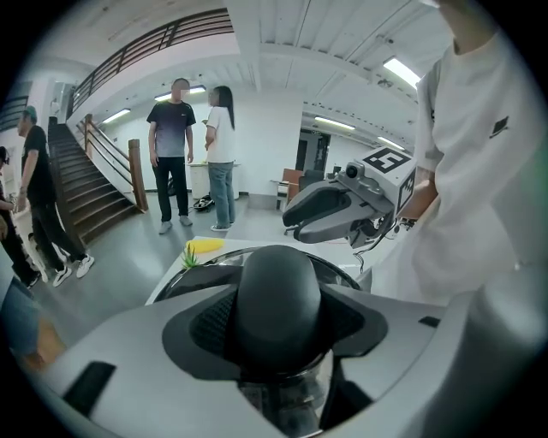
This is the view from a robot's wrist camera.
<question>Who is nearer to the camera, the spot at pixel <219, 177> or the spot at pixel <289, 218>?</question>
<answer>the spot at pixel <289, 218></answer>
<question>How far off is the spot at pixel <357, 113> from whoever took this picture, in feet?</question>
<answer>8.8 ft</answer>
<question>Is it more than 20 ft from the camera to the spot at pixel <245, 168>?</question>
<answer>no</answer>
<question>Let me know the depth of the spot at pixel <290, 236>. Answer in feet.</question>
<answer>7.0 ft</answer>
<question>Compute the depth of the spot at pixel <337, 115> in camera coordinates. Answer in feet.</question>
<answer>9.7 ft</answer>
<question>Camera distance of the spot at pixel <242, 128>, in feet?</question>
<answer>8.0 ft</answer>
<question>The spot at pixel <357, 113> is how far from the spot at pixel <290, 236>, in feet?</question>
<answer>13.0 ft</answer>
